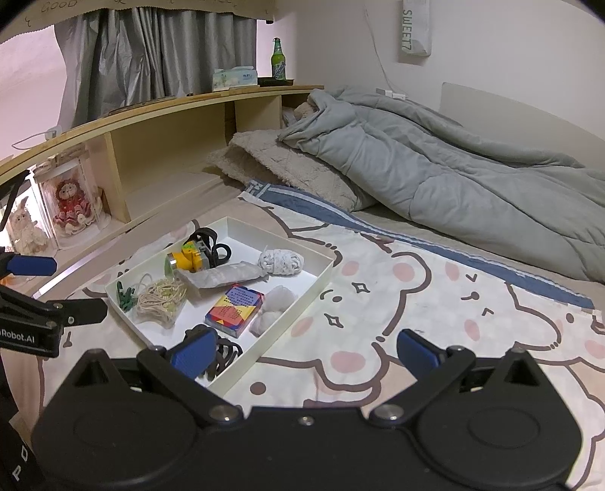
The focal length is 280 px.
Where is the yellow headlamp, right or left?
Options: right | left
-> left
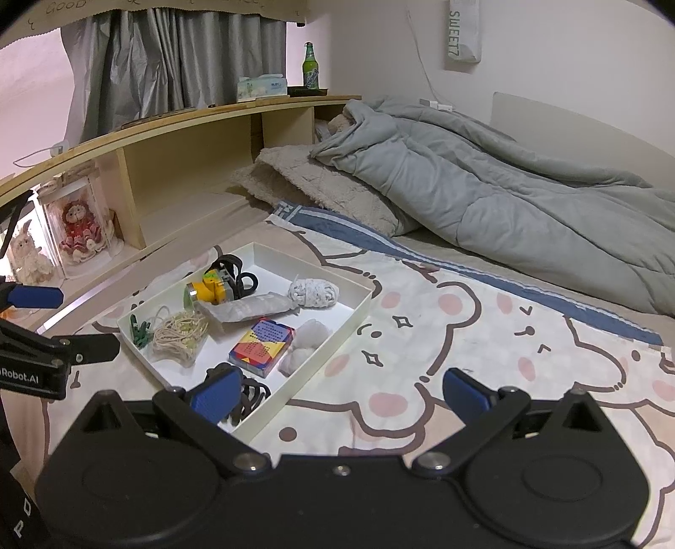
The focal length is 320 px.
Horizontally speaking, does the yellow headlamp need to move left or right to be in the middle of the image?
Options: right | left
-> right
